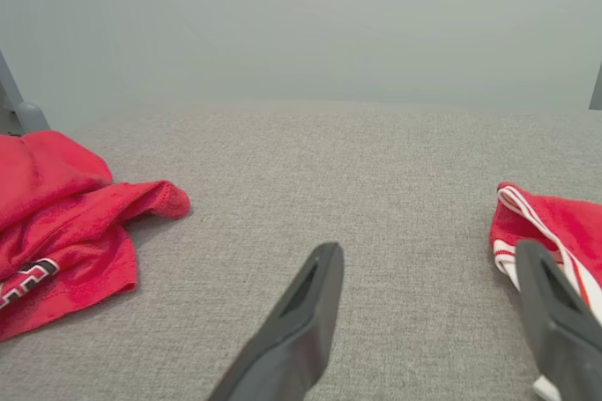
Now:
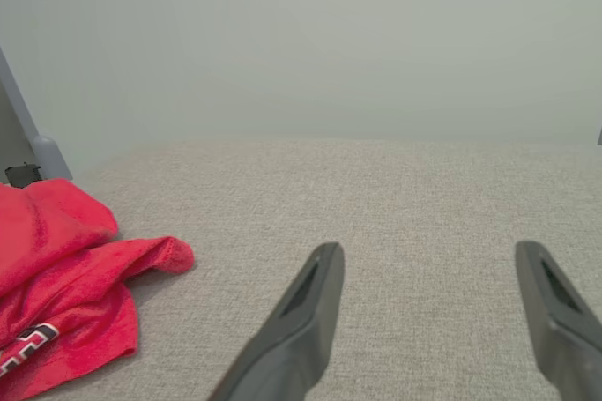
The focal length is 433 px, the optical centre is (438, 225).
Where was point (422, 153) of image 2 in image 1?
[414, 113]
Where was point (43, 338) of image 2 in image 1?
[44, 273]
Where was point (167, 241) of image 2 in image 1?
[163, 185]
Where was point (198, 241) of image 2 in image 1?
[193, 189]
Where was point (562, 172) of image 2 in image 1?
[552, 131]
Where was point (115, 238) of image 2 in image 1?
[111, 184]
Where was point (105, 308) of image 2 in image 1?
[104, 248]
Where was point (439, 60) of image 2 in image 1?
[430, 26]
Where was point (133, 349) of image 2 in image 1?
[133, 285]
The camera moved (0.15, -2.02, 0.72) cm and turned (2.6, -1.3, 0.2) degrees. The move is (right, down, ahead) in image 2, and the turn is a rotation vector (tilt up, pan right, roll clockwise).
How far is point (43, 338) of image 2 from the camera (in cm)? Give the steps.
Same point in image 1: (44, 273)
Lens distortion: too large to triangulate
Estimated depth ≈ 18.9 cm
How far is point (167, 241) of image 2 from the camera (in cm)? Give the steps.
Same point in image 1: (163, 185)
Lens distortion: small
With the camera's turn undone = (163, 185) rotated by (-2.6, 1.3, -0.2) degrees = (177, 206)
Shift in y = 206 - 241 = -35 px
Pixels from centre = 206 - 225 = -19 px
Depth = (focal length × move down - pixels from centre × move ahead) / shift = (433 × (-2.02) - (-19) × 0.72) / (-35) = (-874.66 - (-13.68)) / (-35) = -860.98 / (-35) = 24.6 cm
